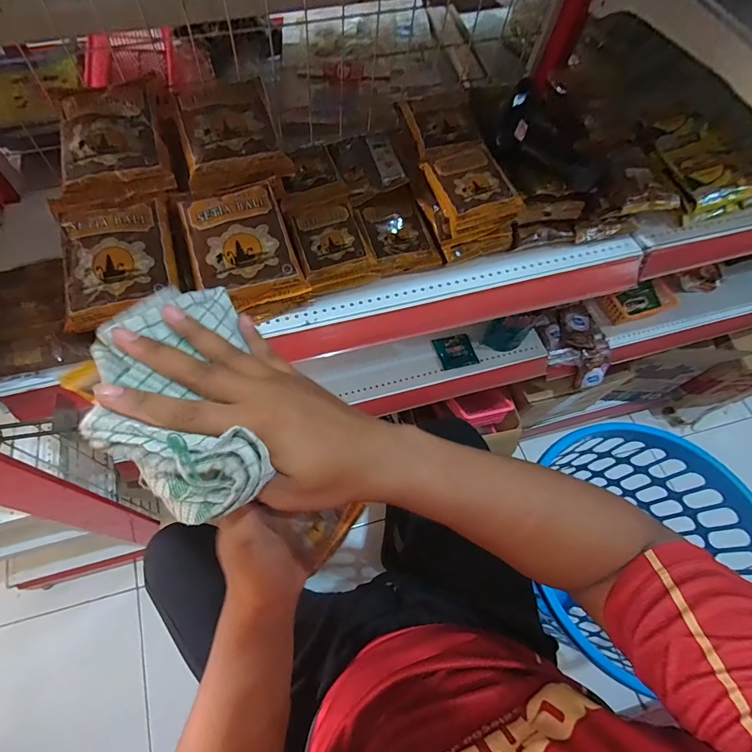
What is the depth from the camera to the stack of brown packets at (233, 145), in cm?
51.9
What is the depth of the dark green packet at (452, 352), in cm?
81.0
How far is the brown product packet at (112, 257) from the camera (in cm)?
46.5
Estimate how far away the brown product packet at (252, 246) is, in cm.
48.8
